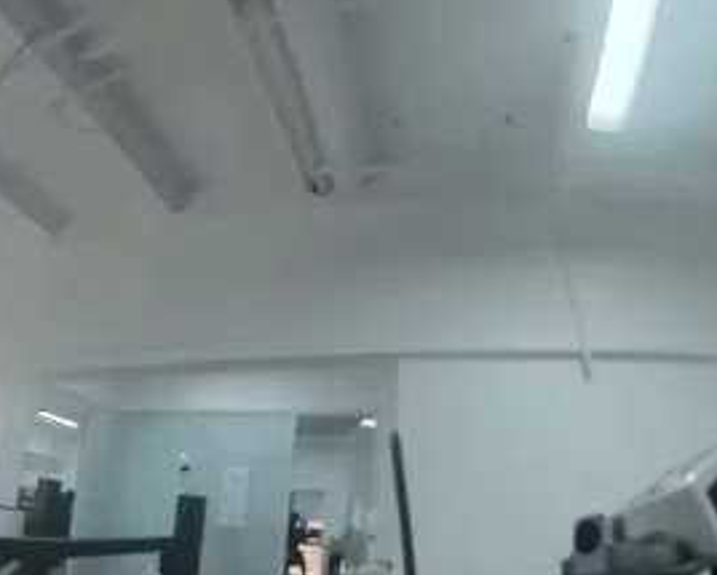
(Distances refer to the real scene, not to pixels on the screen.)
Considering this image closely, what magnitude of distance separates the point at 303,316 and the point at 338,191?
104.3 centimetres

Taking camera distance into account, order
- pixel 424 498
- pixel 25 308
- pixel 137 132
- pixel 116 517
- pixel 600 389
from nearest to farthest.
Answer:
pixel 424 498, pixel 600 389, pixel 137 132, pixel 25 308, pixel 116 517

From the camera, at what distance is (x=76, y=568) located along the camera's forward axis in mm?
3345

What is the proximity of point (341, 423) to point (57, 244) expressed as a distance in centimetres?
386.7

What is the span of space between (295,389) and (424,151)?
2832mm

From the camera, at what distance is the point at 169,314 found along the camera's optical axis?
281.9cm

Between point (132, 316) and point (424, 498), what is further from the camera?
point (132, 316)

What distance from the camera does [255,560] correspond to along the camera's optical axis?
11.661 feet

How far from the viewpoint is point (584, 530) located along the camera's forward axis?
0.602 ft

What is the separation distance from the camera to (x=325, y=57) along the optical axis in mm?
2279

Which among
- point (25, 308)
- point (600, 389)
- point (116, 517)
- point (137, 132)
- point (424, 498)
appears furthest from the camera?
point (116, 517)

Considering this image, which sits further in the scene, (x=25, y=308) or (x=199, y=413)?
(x=199, y=413)

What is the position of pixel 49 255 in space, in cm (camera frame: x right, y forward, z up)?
(-308.3, 350.6, 53.7)

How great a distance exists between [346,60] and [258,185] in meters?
1.28

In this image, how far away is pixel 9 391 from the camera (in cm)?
303.5

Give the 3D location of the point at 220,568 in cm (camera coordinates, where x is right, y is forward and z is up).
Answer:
(-141.2, 350.5, -304.3)

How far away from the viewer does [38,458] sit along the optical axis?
3514 mm

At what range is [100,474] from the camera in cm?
412.8

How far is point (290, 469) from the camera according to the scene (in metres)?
4.10

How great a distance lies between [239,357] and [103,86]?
2.06 m

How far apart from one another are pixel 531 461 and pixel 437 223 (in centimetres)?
161.7

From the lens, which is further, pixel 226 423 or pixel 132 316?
pixel 226 423

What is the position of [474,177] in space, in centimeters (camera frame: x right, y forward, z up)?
(82.3, 305.0, 78.7)
